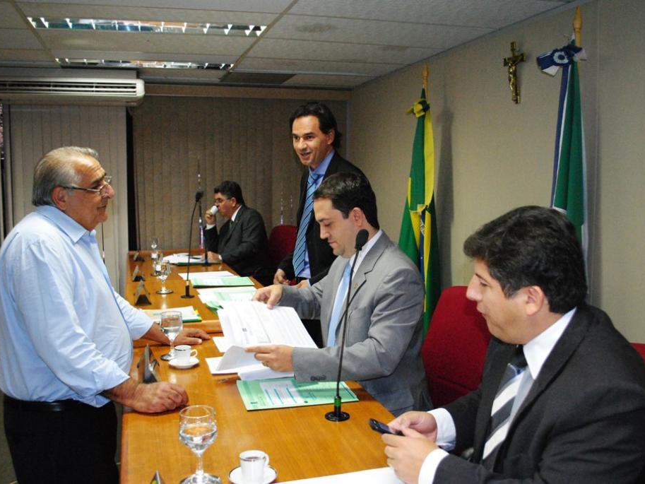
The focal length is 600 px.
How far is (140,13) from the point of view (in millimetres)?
3118

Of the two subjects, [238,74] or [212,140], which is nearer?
[238,74]

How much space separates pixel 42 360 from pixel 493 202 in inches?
108

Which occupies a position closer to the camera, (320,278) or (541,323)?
(541,323)

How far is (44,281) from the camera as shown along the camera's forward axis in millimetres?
1838

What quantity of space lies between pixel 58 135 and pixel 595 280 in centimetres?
472

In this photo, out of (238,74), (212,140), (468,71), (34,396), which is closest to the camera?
(34,396)

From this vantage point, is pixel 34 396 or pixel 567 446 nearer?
pixel 567 446

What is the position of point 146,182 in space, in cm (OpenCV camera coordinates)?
(-175, -59, 594)

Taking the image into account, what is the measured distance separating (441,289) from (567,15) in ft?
6.54

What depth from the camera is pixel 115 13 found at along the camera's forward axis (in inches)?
124

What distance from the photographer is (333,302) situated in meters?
2.36

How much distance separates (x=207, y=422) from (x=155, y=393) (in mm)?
438

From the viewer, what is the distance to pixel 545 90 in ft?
10.6

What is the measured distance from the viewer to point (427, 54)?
4243mm

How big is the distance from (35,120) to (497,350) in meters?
5.13

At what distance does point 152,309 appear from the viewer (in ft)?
10.3

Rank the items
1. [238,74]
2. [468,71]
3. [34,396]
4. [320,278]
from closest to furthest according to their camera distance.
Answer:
[34,396] < [320,278] < [468,71] < [238,74]

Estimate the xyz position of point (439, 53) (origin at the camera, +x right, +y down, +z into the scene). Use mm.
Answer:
(831, -1336, 4207)

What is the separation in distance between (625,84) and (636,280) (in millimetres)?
910

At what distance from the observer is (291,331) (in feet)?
6.86

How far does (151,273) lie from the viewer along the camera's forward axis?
4516 millimetres

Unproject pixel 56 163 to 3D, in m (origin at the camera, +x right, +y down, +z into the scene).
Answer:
(-0.92, -0.27, 2.08)
